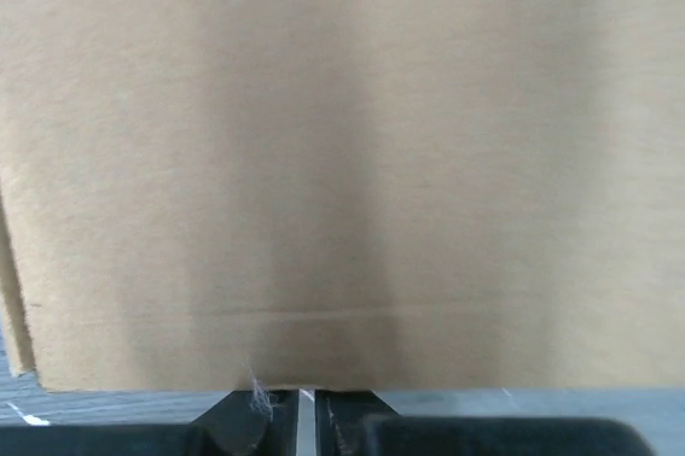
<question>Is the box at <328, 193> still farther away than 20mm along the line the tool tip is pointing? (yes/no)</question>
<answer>no</answer>
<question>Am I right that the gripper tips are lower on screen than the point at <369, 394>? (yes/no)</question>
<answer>no</answer>
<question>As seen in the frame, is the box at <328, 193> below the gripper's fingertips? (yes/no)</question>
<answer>no</answer>
